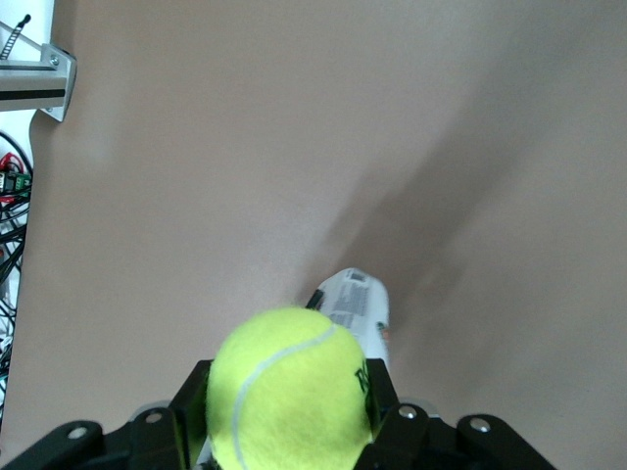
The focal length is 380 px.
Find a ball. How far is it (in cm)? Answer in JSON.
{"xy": [291, 390], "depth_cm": 12.0}
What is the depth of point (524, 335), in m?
0.424
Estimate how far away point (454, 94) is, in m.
0.351
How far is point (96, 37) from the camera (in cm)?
42.5
